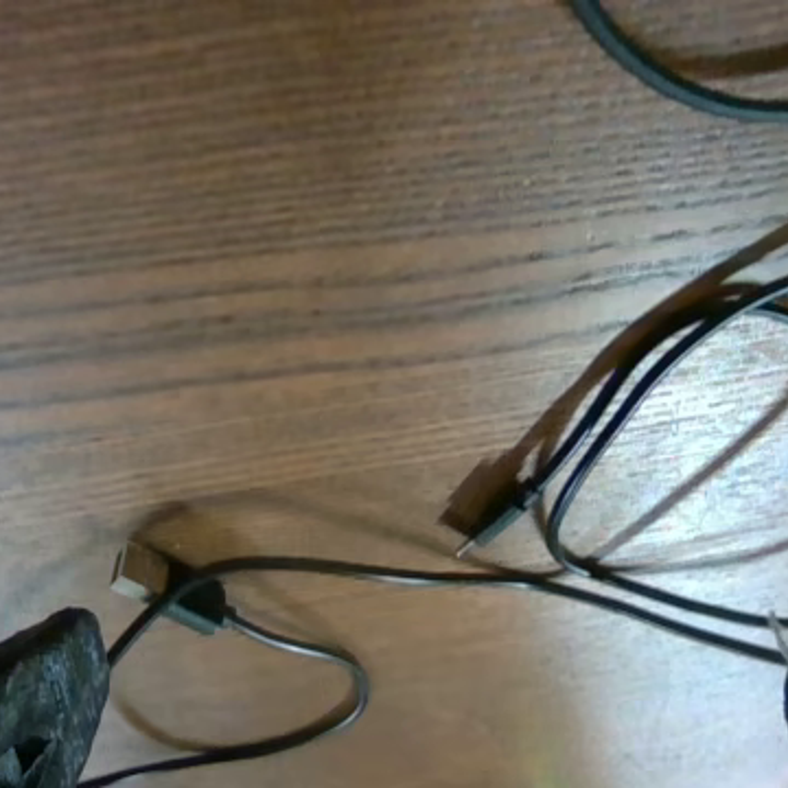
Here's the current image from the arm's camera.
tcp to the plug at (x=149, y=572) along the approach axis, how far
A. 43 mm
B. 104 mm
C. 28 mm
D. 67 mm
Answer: D
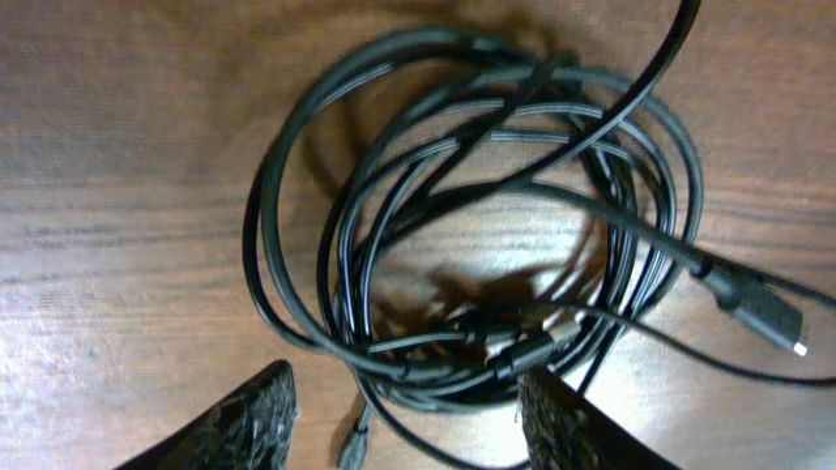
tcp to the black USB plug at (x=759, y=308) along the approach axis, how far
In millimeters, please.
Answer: 18 mm
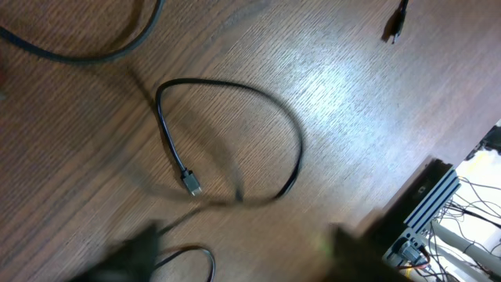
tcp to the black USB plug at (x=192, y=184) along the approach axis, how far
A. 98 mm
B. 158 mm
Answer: A
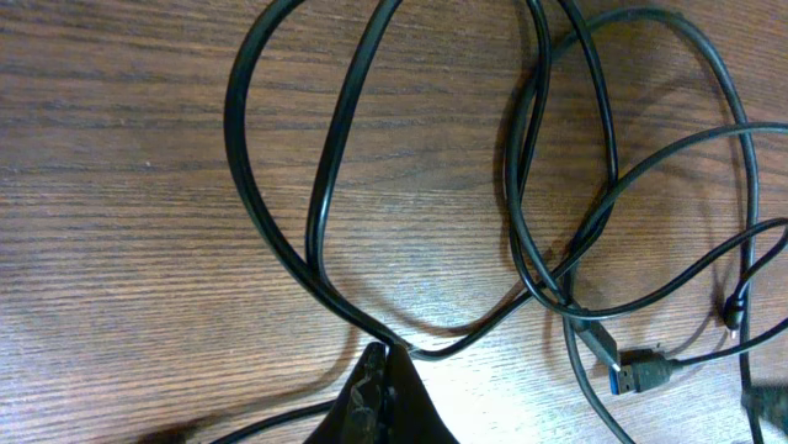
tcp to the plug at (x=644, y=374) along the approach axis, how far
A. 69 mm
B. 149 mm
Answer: A
